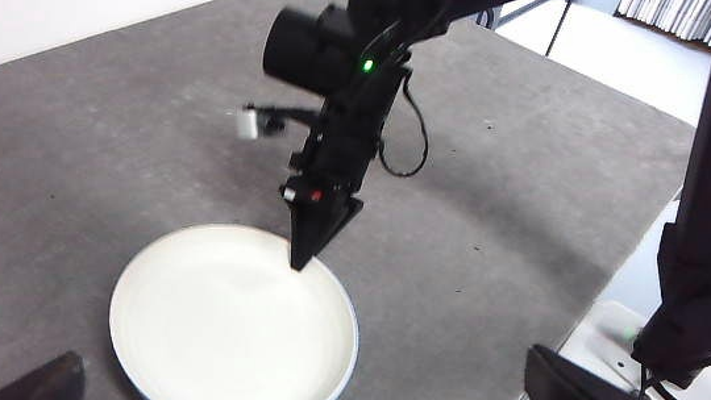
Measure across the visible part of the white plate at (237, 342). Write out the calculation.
Actual size ≈ 21.9 cm
Edges: (111, 332), (357, 332)
Apparent size = 357 - 111 = 246 px
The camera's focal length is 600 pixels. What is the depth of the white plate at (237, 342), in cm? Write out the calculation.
Distance from the camera = focal length · actual size / apparent size = 600 · 21.9 / 246 = 53.4 cm
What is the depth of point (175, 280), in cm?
57.7
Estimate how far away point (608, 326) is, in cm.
62.1
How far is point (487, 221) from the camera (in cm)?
72.3
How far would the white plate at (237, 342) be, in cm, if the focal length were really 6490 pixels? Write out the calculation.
Distance from the camera = focal length · actual size / apparent size = 6490 · 21.9 / 246 = 577.8 cm
